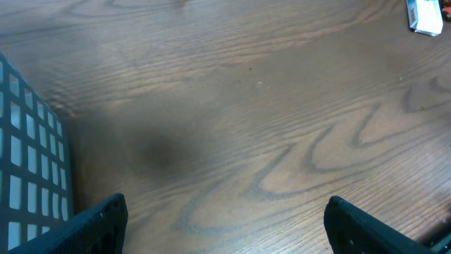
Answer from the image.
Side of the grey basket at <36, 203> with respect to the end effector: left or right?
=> Left, as far as I can tell.
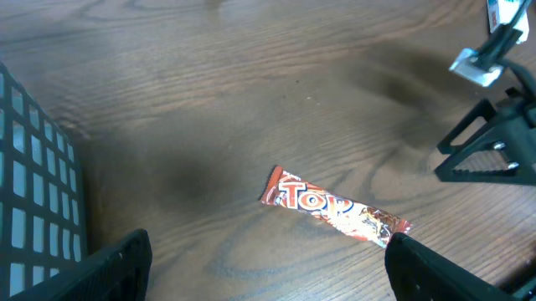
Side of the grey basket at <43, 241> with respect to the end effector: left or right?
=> Left, as far as I can tell.
